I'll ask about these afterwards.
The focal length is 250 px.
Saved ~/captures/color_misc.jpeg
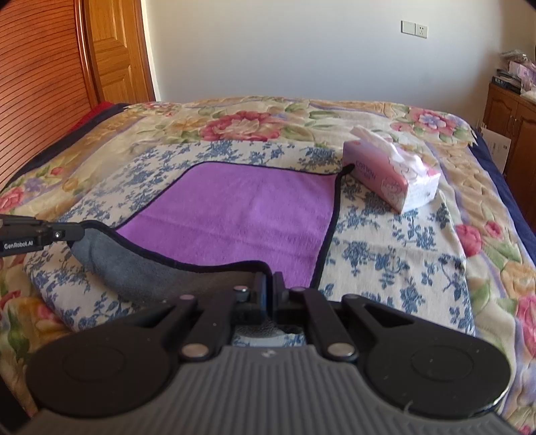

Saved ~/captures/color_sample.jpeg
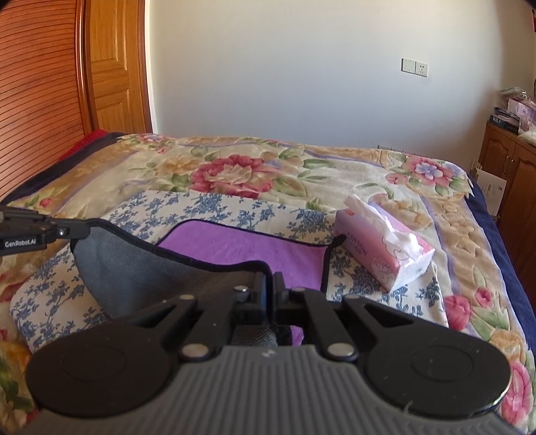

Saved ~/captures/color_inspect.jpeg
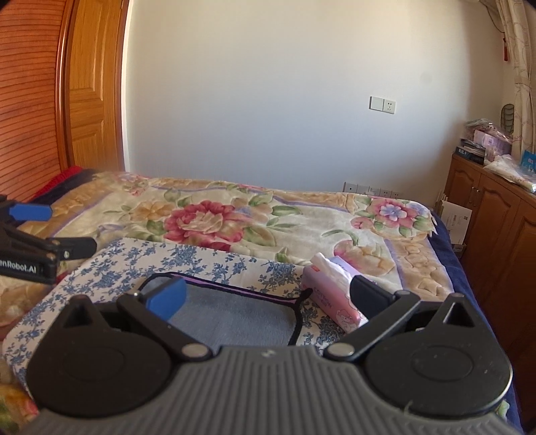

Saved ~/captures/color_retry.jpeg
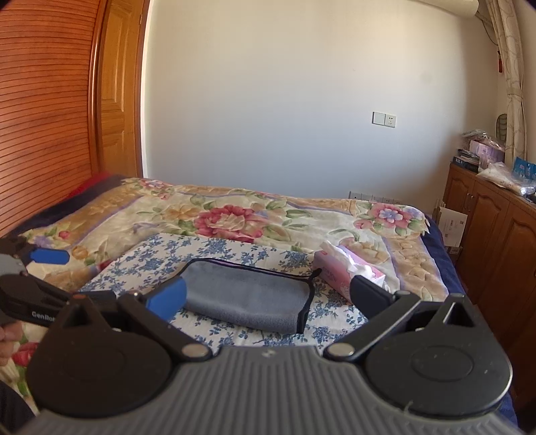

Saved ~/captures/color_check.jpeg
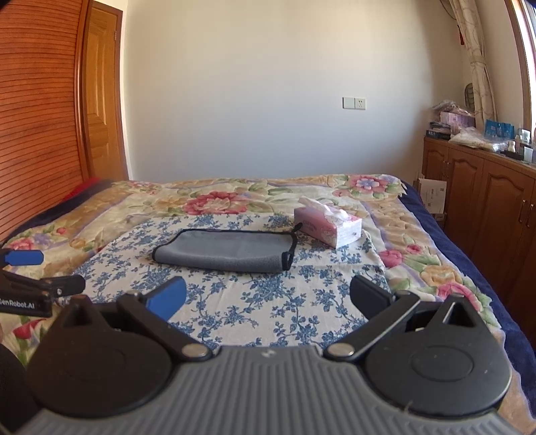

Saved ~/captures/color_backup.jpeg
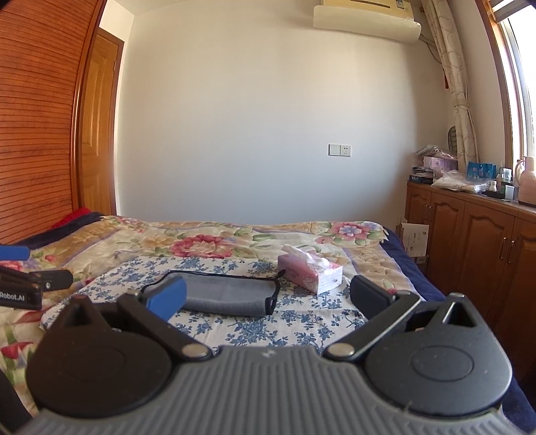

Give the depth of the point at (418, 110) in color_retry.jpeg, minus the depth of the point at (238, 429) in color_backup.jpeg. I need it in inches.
55.1 inches.
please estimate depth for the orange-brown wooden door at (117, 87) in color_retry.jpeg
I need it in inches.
58.5 inches.
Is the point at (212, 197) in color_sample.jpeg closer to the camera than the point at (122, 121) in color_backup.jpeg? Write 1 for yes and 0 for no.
1
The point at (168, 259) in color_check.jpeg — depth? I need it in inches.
19.8 inches.
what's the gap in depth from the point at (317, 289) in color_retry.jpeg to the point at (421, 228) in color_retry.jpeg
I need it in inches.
13.0 inches.
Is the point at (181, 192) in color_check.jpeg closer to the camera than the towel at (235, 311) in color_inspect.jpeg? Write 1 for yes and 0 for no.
0
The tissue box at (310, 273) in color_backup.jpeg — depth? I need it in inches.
22.9 inches.
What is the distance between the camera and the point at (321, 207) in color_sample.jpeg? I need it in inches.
21.4 inches.
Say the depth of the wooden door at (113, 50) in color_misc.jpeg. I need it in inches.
48.0 inches.
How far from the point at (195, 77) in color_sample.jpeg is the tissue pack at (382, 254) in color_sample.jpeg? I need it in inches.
72.4 inches.
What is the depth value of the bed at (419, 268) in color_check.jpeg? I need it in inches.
19.5 inches.
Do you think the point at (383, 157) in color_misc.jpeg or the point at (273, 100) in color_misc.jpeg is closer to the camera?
The point at (383, 157) in color_misc.jpeg.
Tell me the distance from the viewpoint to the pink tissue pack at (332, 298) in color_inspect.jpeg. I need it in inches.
15.6 inches.
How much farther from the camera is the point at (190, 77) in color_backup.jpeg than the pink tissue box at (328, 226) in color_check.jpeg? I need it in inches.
48.0 inches.
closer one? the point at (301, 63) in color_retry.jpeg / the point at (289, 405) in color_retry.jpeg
The point at (289, 405) in color_retry.jpeg.
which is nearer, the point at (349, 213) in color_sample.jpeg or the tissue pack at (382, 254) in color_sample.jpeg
The tissue pack at (382, 254) in color_sample.jpeg.
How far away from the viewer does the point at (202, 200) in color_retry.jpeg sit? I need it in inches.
41.6 inches.
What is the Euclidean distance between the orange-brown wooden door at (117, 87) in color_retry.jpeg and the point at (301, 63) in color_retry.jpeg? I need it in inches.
56.5 inches.
